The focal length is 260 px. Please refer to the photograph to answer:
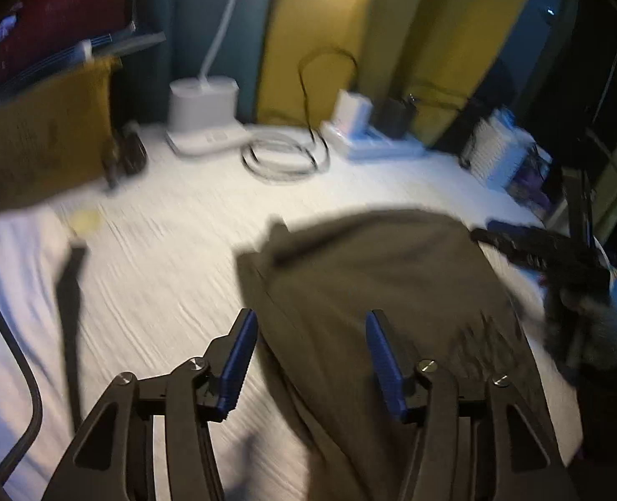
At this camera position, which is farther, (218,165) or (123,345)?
(218,165)

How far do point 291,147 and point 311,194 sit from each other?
3.94 inches

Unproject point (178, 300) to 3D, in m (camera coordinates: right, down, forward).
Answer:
(-0.089, 0.034, 0.157)

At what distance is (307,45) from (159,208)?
10.47 inches

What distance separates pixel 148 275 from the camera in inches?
6.34

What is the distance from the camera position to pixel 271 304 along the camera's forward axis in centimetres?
16.1

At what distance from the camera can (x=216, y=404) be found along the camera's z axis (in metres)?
0.064

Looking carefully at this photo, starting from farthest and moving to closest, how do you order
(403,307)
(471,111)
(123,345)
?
(471,111)
(403,307)
(123,345)

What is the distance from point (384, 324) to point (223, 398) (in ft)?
0.226

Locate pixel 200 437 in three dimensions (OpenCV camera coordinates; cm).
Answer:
(-2.7, 4.6, 4.7)

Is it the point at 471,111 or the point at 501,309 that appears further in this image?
the point at 471,111

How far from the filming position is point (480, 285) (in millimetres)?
214

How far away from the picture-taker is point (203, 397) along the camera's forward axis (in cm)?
6.5

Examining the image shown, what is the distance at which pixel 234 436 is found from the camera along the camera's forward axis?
4.44 inches

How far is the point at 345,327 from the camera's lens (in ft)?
0.516

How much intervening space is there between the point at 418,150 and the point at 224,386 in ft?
1.492

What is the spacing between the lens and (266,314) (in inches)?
6.15

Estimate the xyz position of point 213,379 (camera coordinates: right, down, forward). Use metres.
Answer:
(-0.030, 0.041, 0.071)

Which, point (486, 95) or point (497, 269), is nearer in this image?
point (497, 269)

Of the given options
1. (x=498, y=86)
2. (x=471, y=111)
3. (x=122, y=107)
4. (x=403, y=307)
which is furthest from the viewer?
(x=471, y=111)

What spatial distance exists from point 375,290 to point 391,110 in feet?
0.979

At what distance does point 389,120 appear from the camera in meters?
0.350

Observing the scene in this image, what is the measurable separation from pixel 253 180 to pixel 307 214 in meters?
0.071
